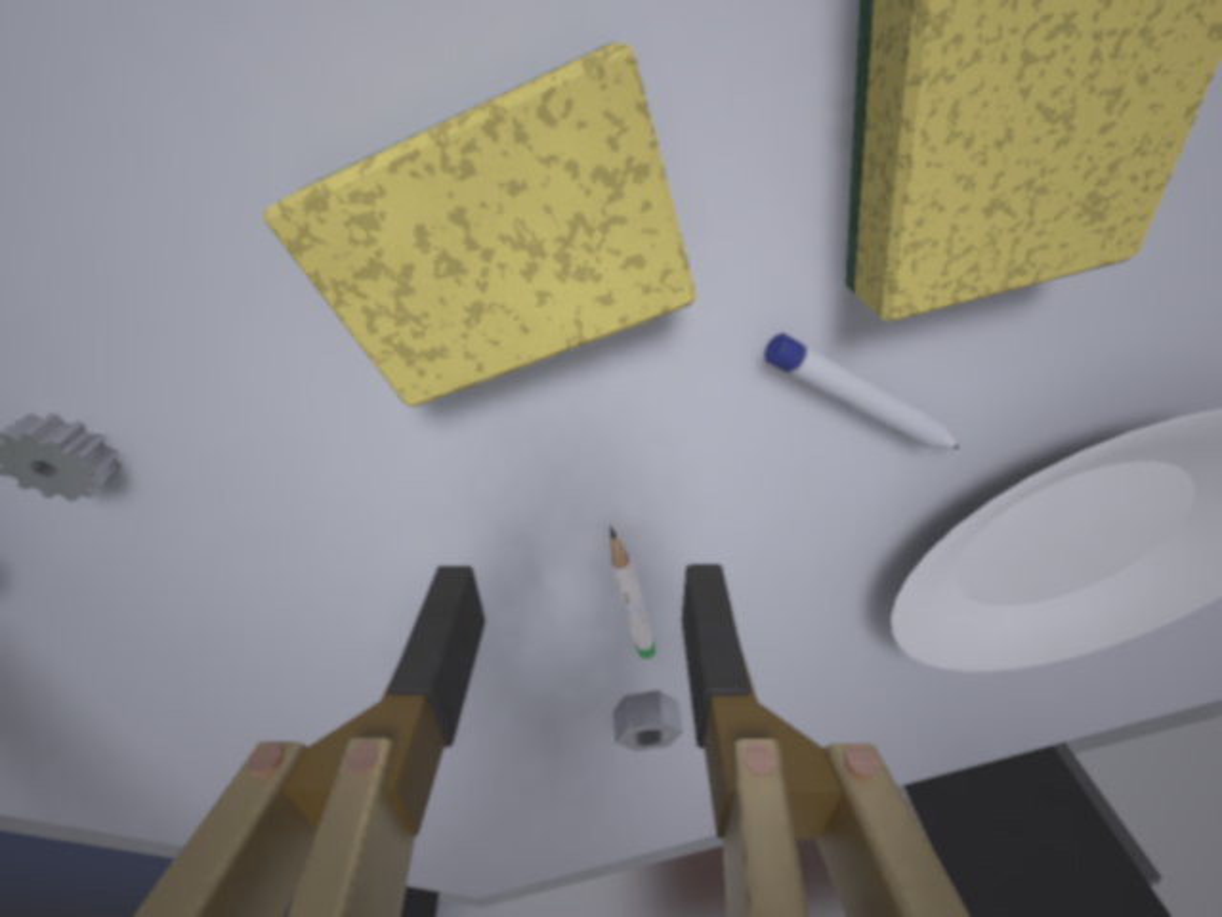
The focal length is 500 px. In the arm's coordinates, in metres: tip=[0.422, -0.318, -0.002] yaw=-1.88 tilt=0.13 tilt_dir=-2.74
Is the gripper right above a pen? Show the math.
Pen: pixel (856, 392)
Going straight down, the gripper lands at: (574, 397)
Error right in the image ~ 0.098 m
Error up in the image ~ 0.002 m
Image right, in the arm's axes = (cos(yaw), sin(yaw)) = (cos(-1.88), sin(-1.88)) = (-0.304, -0.953)
Image up, in the arm's axes = (-sin(yaw), cos(yaw)) = (0.953, -0.304)
Move = error right * image right + error up * image up = 0.098 * (-0.304, -0.953) + 0.002 * (0.953, -0.304) = (-0.028, -0.094) m
Target = tip + move = (0.422, -0.318) + (-0.028, -0.094) = (0.394, -0.412) m
Length of the move = sqrt((-0.028)**2 + (-0.094)**2) = 0.098 m
Lined up (within 0.02 m)? 0.098 >= 0.02, so no
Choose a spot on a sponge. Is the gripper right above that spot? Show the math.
Sponge: pixel (499, 232)
Going straight down, the gripper lands at: (574, 397)
Error right in the image ~ -0.014 m
Error up in the image ~ 0.063 m
Image right, in the arm's axes = (cos(yaw), sin(yaw)) = (cos(-1.88), sin(-1.88)) = (-0.304, -0.953)
Image up, in the arm's axes = (-sin(yaw), cos(yaw)) = (0.953, -0.304)
Move = error right * image right + error up * image up = -0.014 * (-0.304, -0.953) + 0.063 * (0.953, -0.304) = (0.064, -0.006) m
Target = tip + move = (0.422, -0.318) + (0.064, -0.006) = (0.486, -0.324) m
Length of the move = sqrt(0.064**2 + (-0.006)**2) = 0.064 m
Lined up (within 0.02 m)? 0.064 >= 0.02, so no
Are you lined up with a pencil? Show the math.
Pencil: pixel (631, 597)
Going straight down, the gripper lands at: (574, 397)
Error right in the image ~ 0.020 m
Error up in the image ~ -0.109 m
Image right, in the arm's axes = (cos(yaw), sin(yaw)) = (cos(-1.88), sin(-1.88)) = (-0.304, -0.953)
Image up, in the arm's axes = (-sin(yaw), cos(yaw)) = (0.953, -0.304)
Move = error right * image right + error up * image up = 0.020 * (-0.304, -0.953) + (-0.109) * (0.953, -0.304) = (-0.110, 0.014) m
Target = tip + move = (0.422, -0.318) + (-0.110, 0.014) = (0.312, -0.304) m
Length of the move = sqrt((-0.110)**2 + 0.014**2) = 0.111 m
Lined up (within 0.02 m)? 0.111 >= 0.02, so no
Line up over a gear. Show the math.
Gear: pixel (56, 457)
Going straight down, the gripper lands at: (574, 397)
Error right in the image ~ -0.171 m
Error up in the image ~ -0.004 m
Image right, in the arm's axes = (cos(yaw), sin(yaw)) = (cos(-1.88), sin(-1.88)) = (-0.304, -0.953)
Image up, in the arm's axes = (-sin(yaw), cos(yaw)) = (0.953, -0.304)
Move = error right * image right + error up * image up = -0.171 * (-0.304, -0.953) + (-0.004) * (0.953, -0.304) = (0.048, 0.164) m
Target = tip + move = (0.422, -0.318) + (0.048, 0.164) = (0.470, -0.154) m
Length of the move = sqrt(0.048**2 + 0.164**2) = 0.171 m
Lined up already (within 0.02 m)? 0.171 >= 0.02, so no
